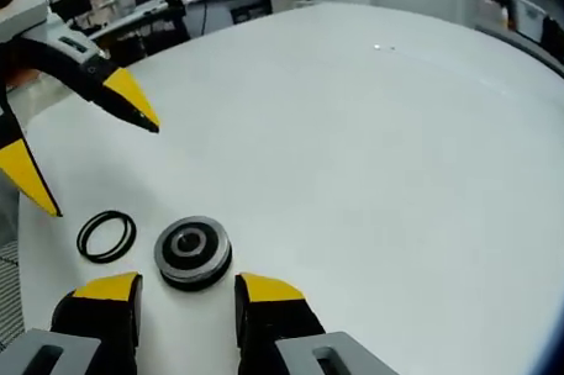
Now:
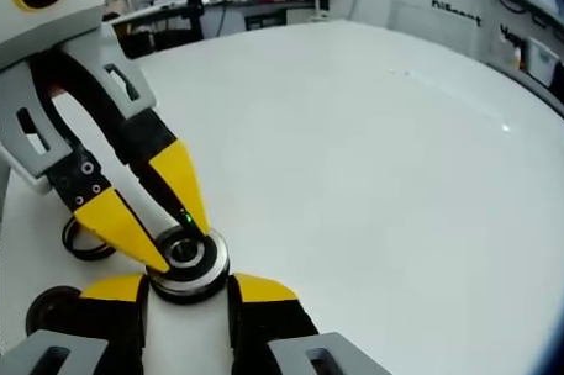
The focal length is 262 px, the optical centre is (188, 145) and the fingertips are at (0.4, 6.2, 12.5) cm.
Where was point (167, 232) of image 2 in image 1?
[172, 226]
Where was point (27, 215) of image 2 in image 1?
[42, 227]
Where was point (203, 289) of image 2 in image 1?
[207, 275]
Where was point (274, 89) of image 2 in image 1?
[262, 79]
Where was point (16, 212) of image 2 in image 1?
[31, 226]
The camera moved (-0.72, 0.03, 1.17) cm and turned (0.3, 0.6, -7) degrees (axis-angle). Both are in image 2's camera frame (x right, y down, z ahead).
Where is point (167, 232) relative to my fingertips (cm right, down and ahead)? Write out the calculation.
Match in image 1: (172, 226)
Lens distortion: small
Without the rotation = (172, 226) rotated by (-0.3, -0.6, 7) degrees = (159, 225)
Parallax in x = 159 - 167 = -8 px, too small to triangulate
Estimated depth ≈ 13.2 cm
Right of the camera ≈ -1.1 cm
Down from the camera ≈ 4.6 cm
From the fingertips = (right, down, depth) - fingertips = (-1.1, 4.6, 13.2) - (0.4, 6.2, 12.5) = (-1.5, -1.6, 0.7) cm
Would the fingertips close on that exact spot? maybe
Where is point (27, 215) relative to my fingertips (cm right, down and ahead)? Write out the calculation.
Match in image 1: (42, 227)
Lens distortion: too large to triangulate
Estimated depth ≈ 18.4 cm
Right of the camera ≈ -13.4 cm
Down from the camera ≈ 5.8 cm
From the fingertips = (right, down, depth) - fingertips = (-13.4, 5.8, 18.4) - (0.4, 6.2, 12.5) = (-13.8, -0.4, 5.9) cm
Would the fingertips close on that exact spot? no
